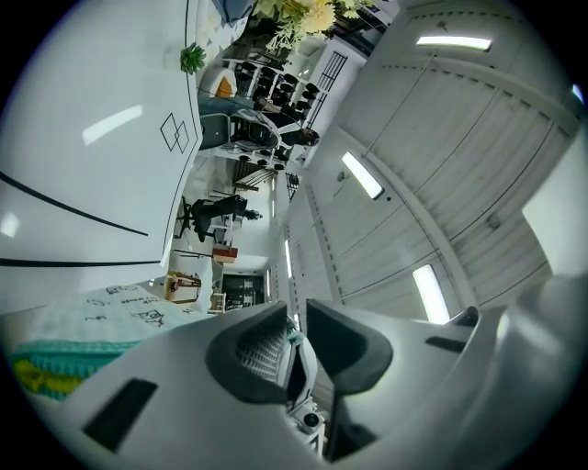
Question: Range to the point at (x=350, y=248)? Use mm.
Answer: 2362

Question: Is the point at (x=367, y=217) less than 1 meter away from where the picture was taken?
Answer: no

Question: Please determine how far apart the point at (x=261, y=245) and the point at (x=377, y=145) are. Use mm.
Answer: 4181

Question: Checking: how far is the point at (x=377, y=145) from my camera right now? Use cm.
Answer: 194.2

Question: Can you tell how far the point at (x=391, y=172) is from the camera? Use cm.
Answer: 151.9

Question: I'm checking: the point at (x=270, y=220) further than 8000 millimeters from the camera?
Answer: no

